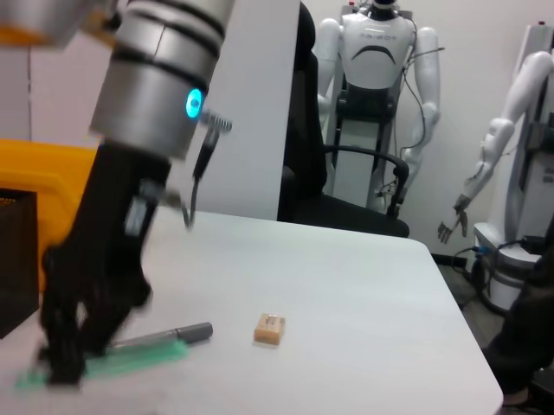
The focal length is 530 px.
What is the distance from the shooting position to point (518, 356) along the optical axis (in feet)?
4.822

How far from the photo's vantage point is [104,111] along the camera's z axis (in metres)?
0.329

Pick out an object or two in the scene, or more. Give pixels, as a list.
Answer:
- dark box (13,258)

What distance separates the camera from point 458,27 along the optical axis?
256.1 centimetres

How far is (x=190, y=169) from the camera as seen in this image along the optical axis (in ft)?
2.810

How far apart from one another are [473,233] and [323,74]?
4.151 feet

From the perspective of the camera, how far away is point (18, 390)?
0.367m

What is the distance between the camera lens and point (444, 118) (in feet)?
8.863

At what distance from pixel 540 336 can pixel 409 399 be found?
3.896 feet

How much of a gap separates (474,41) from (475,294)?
1.234 m

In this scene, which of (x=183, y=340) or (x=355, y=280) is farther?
(x=355, y=280)

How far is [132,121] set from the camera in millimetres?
323

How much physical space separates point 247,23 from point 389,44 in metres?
1.568

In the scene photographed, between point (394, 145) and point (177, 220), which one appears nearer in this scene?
point (177, 220)

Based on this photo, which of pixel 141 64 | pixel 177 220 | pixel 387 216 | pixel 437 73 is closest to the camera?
pixel 141 64

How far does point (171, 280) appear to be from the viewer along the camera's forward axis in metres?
0.568

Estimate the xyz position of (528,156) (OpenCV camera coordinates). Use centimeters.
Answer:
(119.5, -24.5, 247.4)

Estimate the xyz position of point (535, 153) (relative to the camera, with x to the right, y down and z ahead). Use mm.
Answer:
(1213, -258, 2445)
